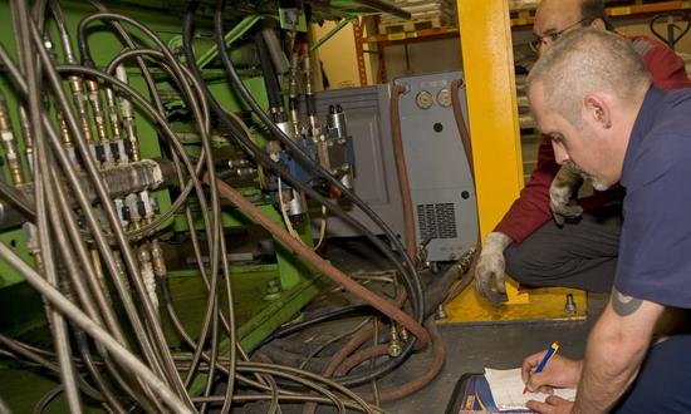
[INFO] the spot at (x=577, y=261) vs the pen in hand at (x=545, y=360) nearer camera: The pen in hand at (x=545, y=360).
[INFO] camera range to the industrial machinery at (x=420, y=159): 10 feet.
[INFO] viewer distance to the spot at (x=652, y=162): 6 feet.
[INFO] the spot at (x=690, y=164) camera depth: 6 feet.
